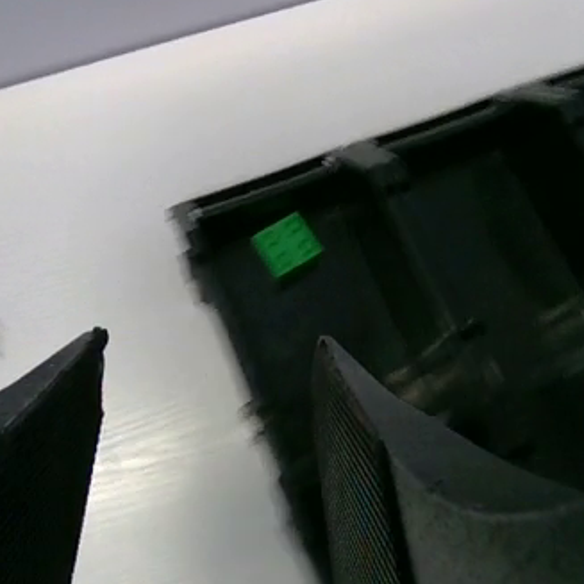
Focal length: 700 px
Question: How much space is there between your fingertips and the small green brick at pixel column 284, row 245, in mm?
Answer: 295 millimeters

